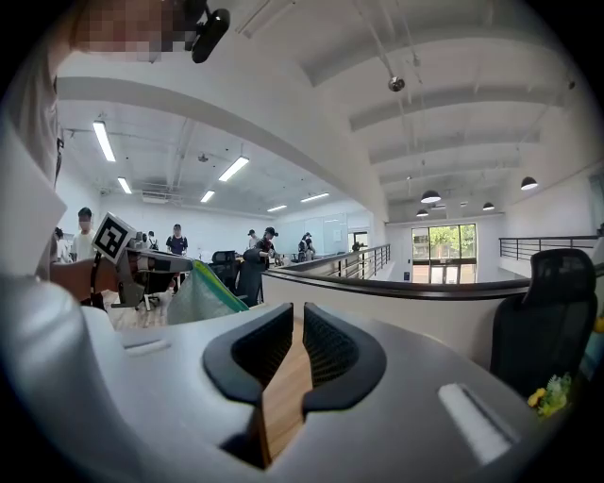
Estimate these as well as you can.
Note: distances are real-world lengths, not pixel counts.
1. What is the distance between pixel 337,166 and pixel 218,154, measured point to point?
Somewhere around 3.02 meters.
2. Estimate the camera's range to pixel 337,166.
That's 2.01 meters.
3. which is deeper pixel 175,245 or pixel 399,122
Pixel 175,245 is the more distant one.
4. How far is pixel 272,164 from me, looking through this camera?
The depth is 3.85 meters.
